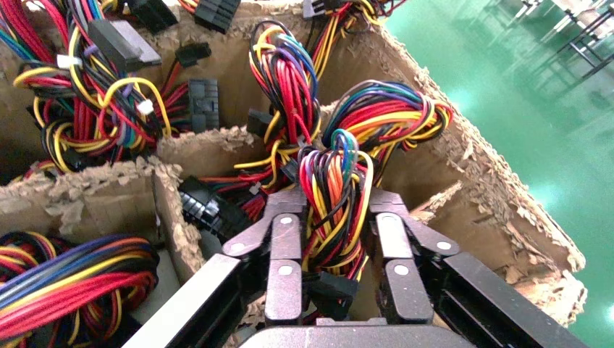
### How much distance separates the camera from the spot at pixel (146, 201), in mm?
170mm

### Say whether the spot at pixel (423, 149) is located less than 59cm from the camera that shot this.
yes

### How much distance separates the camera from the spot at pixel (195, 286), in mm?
80mm

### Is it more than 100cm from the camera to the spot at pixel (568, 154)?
yes

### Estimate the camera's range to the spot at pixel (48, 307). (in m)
0.102m

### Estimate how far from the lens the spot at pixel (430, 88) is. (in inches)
9.2in

